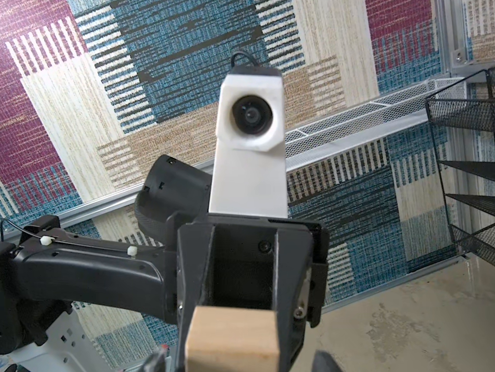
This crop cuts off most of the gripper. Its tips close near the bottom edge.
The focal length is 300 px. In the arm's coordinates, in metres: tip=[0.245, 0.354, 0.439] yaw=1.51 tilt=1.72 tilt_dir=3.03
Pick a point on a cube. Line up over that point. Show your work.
Cube: pixel (231, 365)
Spot straight below the gripper: (236, 370)
Offset right in the picture ~ -0.001 m
Offset up in the picture ~ -0.001 m
Picture right, in the arm's axes = (cos(yaw), sin(yaw)) = (cos(1.51), sin(1.51)) = (0.061, 0.998)
Picture up, in the arm's axes = (-sin(yaw), cos(yaw)) = (-0.998, 0.061)
Move = offset right * picture right + offset up * picture up = -0.001 * (0.061, 0.998) + (-0.001) * (-0.998, 0.061) = (0.001, -0.001) m
Goal = tip + move = (0.245, 0.354) + (0.001, -0.001) = (0.246, 0.353) m
Distance to move = sqrt(0.001**2 + (-0.001)**2) = 0.001 m
Lined up before moving (within 0.02 m)? 0.001 < 0.02, so yes
